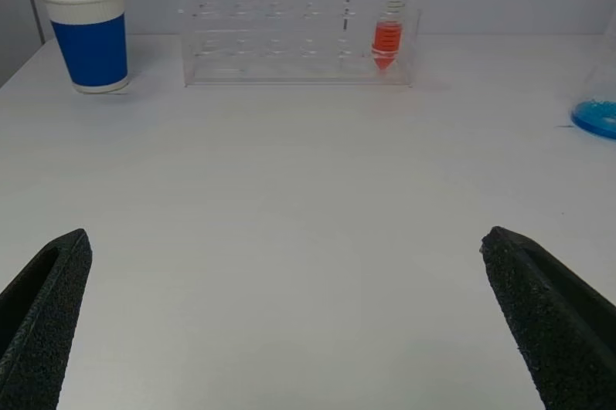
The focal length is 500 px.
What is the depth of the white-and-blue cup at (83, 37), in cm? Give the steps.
Physical size ≈ 6.4 cm
Endpoints: (57, 39), (124, 36)
Apparent size = √((124 - 57)² + (39 - 36)²) = 67 px
Depth = focal length · physical size / apparent size = 500 · 6.4 / 67 = 47.8 cm
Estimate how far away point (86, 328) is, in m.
0.272
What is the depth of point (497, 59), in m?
0.588
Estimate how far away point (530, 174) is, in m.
0.389
